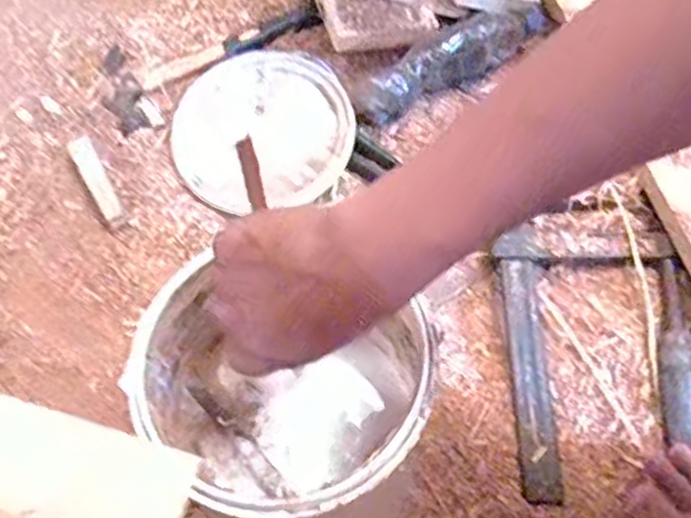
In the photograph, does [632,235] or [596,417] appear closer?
[596,417]

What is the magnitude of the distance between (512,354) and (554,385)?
0.042 m

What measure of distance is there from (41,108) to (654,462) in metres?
0.670

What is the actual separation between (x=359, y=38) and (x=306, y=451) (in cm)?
41.6

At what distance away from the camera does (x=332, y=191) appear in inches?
28.36

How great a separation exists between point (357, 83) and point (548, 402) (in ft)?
1.231

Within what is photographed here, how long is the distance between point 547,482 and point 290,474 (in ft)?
0.675

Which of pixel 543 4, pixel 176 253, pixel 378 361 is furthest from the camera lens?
pixel 543 4

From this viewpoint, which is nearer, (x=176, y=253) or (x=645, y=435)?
(x=645, y=435)

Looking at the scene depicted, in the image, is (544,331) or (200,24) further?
(200,24)

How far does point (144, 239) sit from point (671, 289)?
18.87 inches

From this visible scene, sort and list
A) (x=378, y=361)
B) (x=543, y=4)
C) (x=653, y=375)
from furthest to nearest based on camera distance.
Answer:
(x=543, y=4)
(x=653, y=375)
(x=378, y=361)

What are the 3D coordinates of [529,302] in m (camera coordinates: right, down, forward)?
(0.159, 0.038, 0.637)

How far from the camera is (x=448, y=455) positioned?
1.907ft

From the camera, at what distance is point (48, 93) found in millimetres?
786

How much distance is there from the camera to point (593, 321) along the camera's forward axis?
640 millimetres

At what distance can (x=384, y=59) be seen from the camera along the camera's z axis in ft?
2.555

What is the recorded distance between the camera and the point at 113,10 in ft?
2.787

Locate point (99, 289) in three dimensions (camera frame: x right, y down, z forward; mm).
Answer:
(-225, 28, 671)

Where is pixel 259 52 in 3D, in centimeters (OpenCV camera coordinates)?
(-8.9, -21.6, 76.7)

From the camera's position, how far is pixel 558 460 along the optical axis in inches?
22.73

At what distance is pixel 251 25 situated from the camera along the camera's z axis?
814 millimetres

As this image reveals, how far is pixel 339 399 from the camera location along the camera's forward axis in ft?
1.763
